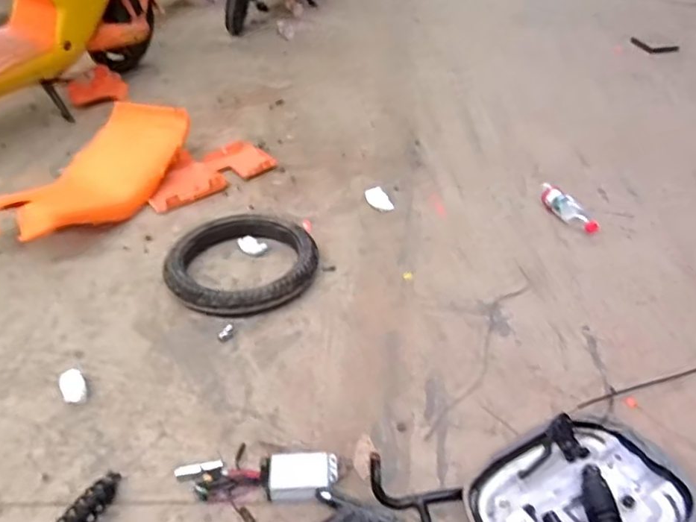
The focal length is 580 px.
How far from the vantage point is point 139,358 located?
122.5 cm

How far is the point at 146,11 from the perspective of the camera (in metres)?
2.480

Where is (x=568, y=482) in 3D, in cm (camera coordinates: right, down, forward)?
(36.1, 36.3, 94.4)

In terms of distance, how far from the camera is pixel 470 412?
3.629ft

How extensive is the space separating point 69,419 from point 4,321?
1.164ft

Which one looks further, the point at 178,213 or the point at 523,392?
the point at 178,213

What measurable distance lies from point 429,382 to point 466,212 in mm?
633

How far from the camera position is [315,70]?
2.643 m

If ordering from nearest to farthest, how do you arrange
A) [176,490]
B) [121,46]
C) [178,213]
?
[176,490] → [178,213] → [121,46]

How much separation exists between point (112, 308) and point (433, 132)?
120.6 centimetres

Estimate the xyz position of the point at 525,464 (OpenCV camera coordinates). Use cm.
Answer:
(29.2, 33.6, 94.9)

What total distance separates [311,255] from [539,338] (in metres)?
0.568

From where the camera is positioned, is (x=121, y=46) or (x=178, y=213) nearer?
(x=178, y=213)

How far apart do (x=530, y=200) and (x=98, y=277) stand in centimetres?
119.3

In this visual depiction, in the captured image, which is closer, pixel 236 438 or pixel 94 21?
pixel 236 438

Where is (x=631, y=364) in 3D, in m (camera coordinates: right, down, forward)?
(0.591, 0.215, 1.196)

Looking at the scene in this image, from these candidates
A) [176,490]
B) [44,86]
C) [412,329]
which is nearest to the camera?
[176,490]

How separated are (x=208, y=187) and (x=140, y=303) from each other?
482 mm

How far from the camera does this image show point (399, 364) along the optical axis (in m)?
1.205

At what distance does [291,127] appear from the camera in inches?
83.94

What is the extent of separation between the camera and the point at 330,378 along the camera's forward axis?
1169 mm

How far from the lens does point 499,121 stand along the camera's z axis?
81.57 inches

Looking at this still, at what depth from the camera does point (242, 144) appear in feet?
6.529
